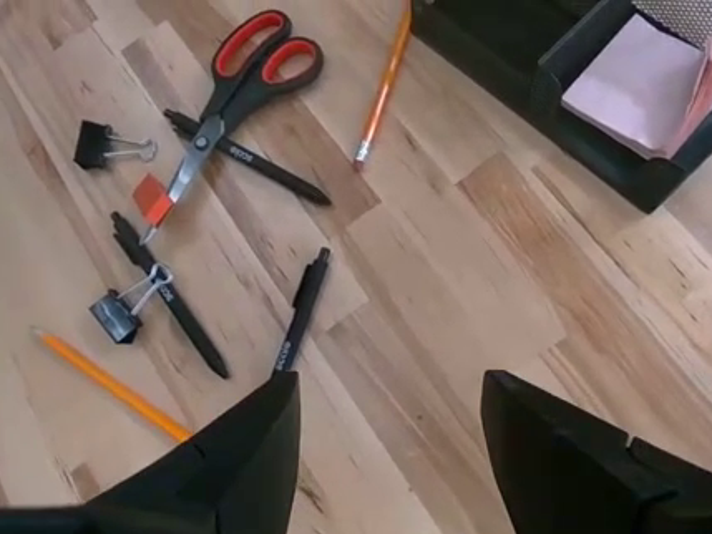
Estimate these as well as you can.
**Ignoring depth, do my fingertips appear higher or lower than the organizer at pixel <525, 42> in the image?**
lower

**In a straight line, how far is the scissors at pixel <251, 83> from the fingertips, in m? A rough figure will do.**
0.32

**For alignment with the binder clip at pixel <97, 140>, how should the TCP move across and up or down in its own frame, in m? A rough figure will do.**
left by 0.19; up by 0.03

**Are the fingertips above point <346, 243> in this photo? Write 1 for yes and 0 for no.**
0

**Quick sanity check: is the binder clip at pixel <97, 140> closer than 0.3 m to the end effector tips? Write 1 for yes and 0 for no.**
0

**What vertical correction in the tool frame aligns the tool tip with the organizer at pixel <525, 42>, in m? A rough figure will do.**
up by 0.09

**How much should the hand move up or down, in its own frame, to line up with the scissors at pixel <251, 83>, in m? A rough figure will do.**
up by 0.06

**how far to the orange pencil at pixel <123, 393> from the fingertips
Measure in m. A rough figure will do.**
0.28

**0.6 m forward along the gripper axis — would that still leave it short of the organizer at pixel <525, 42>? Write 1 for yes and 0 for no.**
0

